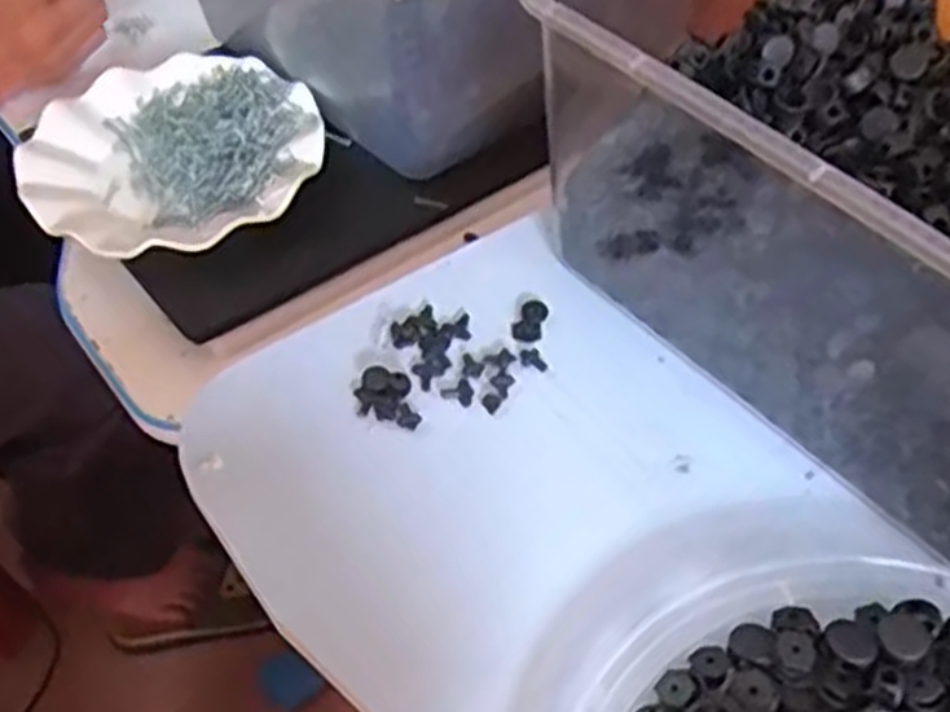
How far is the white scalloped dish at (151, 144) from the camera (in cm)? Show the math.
Edges: (17, 191), (324, 124)
Actual span ≈ 19.4 cm
Apparent span = sqrt((324 - 17)^2 + (191 - 124)^2) = 314 px
Focal length ≈ 1030 px
Distance from the camera = focal length * actual span / apparent span = 1030 * 19.4 / 314 = 63.6 cm
